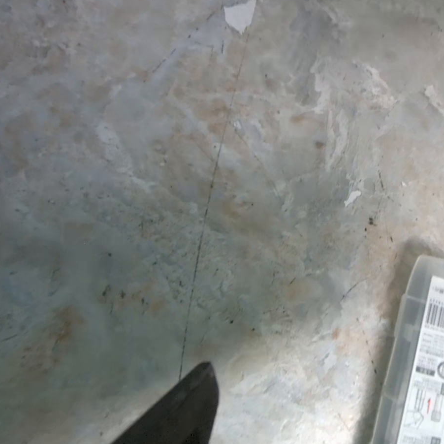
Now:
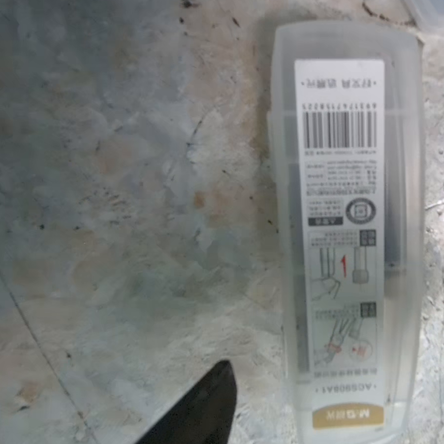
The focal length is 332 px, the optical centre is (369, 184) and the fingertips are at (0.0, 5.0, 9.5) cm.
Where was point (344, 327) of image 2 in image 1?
out of view
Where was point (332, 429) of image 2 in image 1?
out of view
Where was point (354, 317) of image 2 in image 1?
out of view
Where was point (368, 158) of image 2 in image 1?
out of view
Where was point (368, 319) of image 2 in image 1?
out of view
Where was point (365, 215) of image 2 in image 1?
out of view
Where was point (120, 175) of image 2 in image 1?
[296, 302]
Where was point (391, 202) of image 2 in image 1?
out of view
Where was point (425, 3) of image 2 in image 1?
out of view
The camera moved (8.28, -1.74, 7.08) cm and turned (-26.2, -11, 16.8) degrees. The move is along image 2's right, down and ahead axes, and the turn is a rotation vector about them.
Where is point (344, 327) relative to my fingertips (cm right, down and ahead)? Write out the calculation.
In image 1: out of view, so can't triangulate
Estimated depth ≈ 10.3 cm
Right of the camera ≈ -0.8 cm
Down from the camera ≈ 4.2 cm
From the fingertips = (right, down, depth) - fingertips = (-0.8, 4.2, 10.3) - (0.0, 5.0, 9.5) = (-0.8, -0.8, 0.8) cm
Would closing now pinch that exact spot? maybe
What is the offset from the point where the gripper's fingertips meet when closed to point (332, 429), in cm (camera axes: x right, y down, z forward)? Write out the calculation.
In image 1: out of view, so can't triangulate
Estimated depth ≈ 11.0 cm
Right of the camera ≈ -1.2 cm
Down from the camera ≈ 7.6 cm
From the fingertips = (right, down, depth) - fingertips = (-1.2, 7.6, 11.0) - (0.0, 5.0, 9.5) = (-1.2, 2.6, 1.5) cm
Would closing now pinch that exact spot? no
